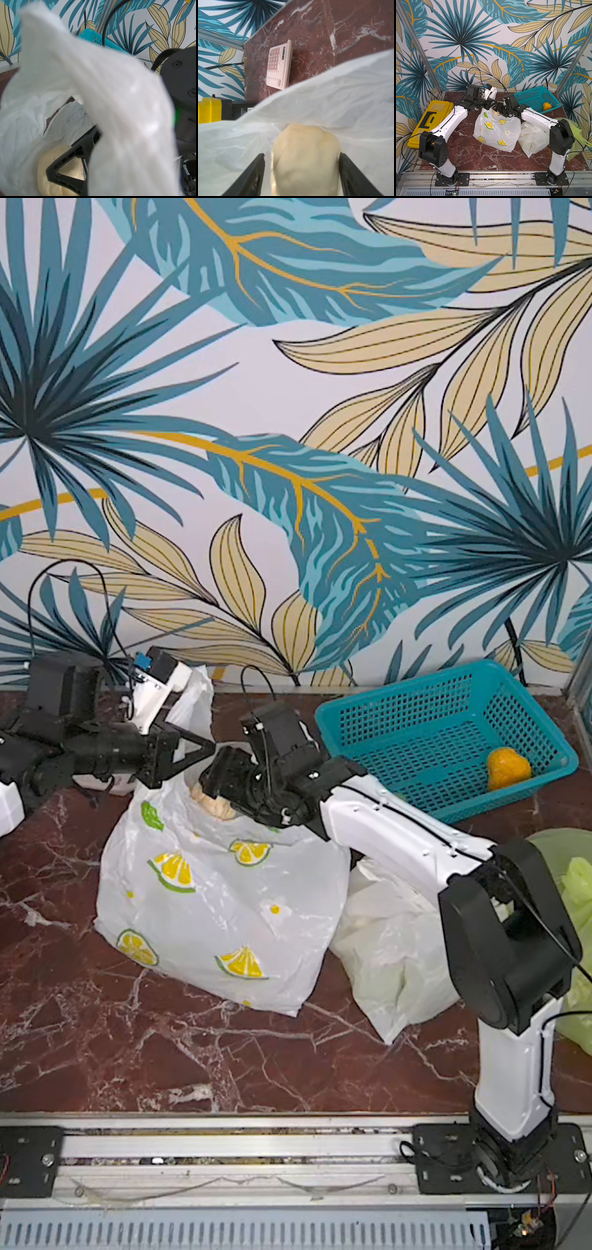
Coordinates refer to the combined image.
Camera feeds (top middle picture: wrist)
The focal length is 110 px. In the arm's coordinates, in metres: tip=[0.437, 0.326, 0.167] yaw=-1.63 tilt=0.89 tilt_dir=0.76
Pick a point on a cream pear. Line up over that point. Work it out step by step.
Cream pear: at (306, 163)
Going straight down, the gripper lands at: (301, 159)
Offset right in the image ≈ 0.010 m
Offset up in the image ≈ 0.002 m
Image right, in the arm's axes = (cos(yaw), sin(yaw)) = (cos(-1.63), sin(-1.63)) = (-0.059, -0.998)
Image up, in the arm's axes = (-sin(yaw), cos(yaw)) = (0.998, -0.059)
Move = offset right · image right + offset up · image up = 0.010 · (-0.059, -0.998) + 0.002 · (0.998, -0.059) = (0.001, -0.010) m
Goal = tip + move = (0.437, 0.326) + (0.001, -0.010) = (0.438, 0.316) m
Distance to move = √(0.001² + (-0.010)²) = 0.010 m
Lined up already (within 0.02 m)? 0.010 < 0.02, so yes
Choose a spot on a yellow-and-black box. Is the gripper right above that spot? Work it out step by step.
Yellow-and-black box: at (210, 110)
Going straight down, the gripper lands at: (301, 159)
Offset right in the image ≈ -0.336 m
Offset up in the image ≈ 0.033 m
Image right, in the arm's axes = (cos(yaw), sin(yaw)) = (cos(-1.63), sin(-1.63)) = (-0.059, -0.998)
Image up, in the arm's axes = (-sin(yaw), cos(yaw)) = (0.998, -0.059)
Move = offset right · image right + offset up · image up = -0.336 · (-0.059, -0.998) + 0.033 · (0.998, -0.059) = (0.053, 0.333) m
Goal = tip + move = (0.437, 0.326) + (0.053, 0.333) = (0.490, 0.659) m
Distance to move = √(0.053² + 0.333²) = 0.337 m
Lined up (within 0.02 m)? 0.337 ≥ 0.02, so no
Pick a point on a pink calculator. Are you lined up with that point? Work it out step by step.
Pink calculator: at (279, 64)
Going straight down, the gripper lands at: (301, 159)
Offset right in the image ≈ -0.186 m
Offset up in the image ≈ 0.157 m
Image right, in the arm's axes = (cos(yaw), sin(yaw)) = (cos(-1.63), sin(-1.63)) = (-0.059, -0.998)
Image up, in the arm's axes = (-sin(yaw), cos(yaw)) = (0.998, -0.059)
Move = offset right · image right + offset up · image up = -0.186 · (-0.059, -0.998) + 0.157 · (0.998, -0.059) = (0.168, 0.176) m
Goal = tip + move = (0.437, 0.326) + (0.168, 0.176) = (0.605, 0.502) m
Distance to move = √(0.168² + 0.176²) = 0.243 m
Lined up (within 0.02 m)? 0.243 ≥ 0.02, so no
